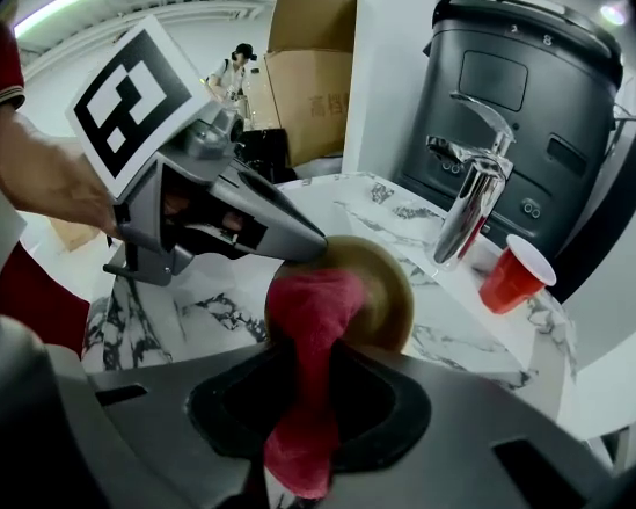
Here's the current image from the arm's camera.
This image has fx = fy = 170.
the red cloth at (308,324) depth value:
0.096 m
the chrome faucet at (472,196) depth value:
0.149 m
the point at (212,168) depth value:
0.082 m
